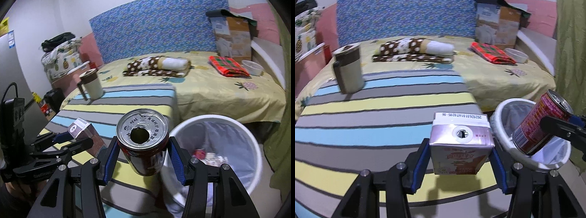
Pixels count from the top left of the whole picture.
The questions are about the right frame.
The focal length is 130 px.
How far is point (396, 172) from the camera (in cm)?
6.7
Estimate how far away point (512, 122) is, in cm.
40.6
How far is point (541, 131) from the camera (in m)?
0.131
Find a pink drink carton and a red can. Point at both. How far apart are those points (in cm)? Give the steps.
Pink drink carton: at (460, 148), depth ≈ 9.6 cm
Red can: at (538, 125), depth ≈ 13.3 cm
Difference across the image ≈ 9.4 cm
Depth difference = 13.3 − 9.6 = 3.7 cm
Total distance = √(difference across the image² + depth difference²) = √(9.4² + 3.7²) = 10.1 cm
